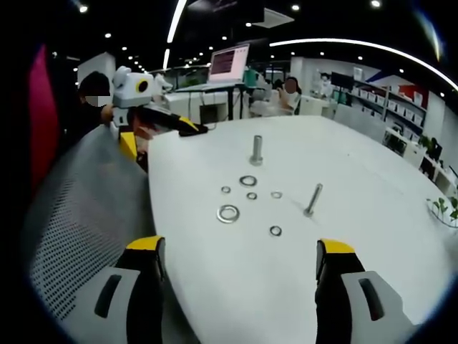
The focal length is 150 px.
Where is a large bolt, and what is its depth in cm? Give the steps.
Pixel: (255, 159)
Opposite edges: (256, 135), (256, 165)
Span in pixels = 165 - 135 = 30 px
Real span ≈ 7.0 cm
Depth = focal length × real span / span in pixels = 150 × 7.0 / 30 = 35.0 cm
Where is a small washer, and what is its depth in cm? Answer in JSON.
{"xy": [247, 180], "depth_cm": 30.1}
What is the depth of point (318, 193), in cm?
19.9
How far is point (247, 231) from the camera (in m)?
0.20
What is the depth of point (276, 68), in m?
4.57
